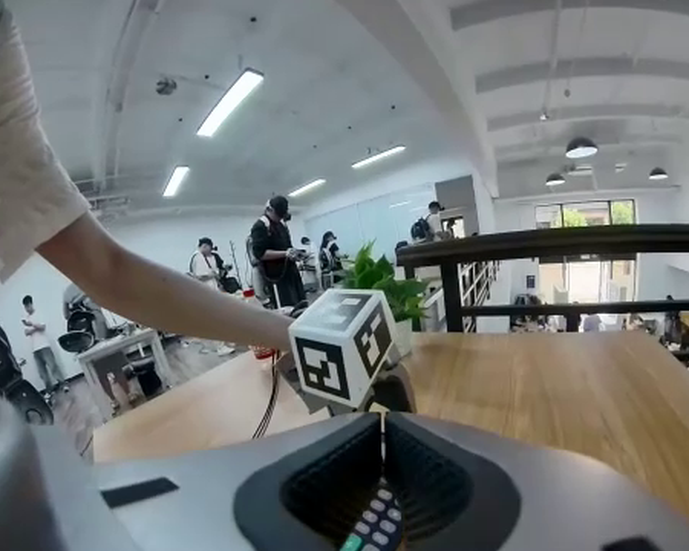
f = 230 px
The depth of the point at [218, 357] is 314.9 centimeters.
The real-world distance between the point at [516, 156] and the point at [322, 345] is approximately 788.8 centimeters.
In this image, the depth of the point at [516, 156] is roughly 527.1 centimeters.
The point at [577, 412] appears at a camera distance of 20.2 centimeters.
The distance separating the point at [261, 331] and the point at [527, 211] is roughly 828.1 centimeters.
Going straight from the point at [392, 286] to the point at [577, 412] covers 44.2 centimeters.
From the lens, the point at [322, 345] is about 17.7 centimeters away.
